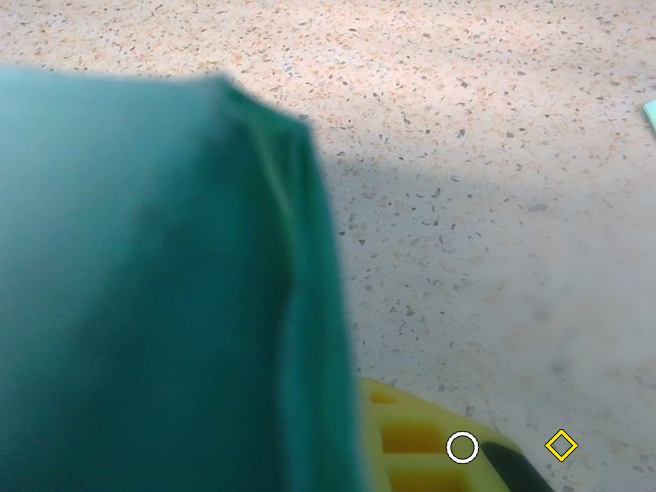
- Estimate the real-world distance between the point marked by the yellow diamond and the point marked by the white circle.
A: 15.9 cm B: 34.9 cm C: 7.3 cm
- C
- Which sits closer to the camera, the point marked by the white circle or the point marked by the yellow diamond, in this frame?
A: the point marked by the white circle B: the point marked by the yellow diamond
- A
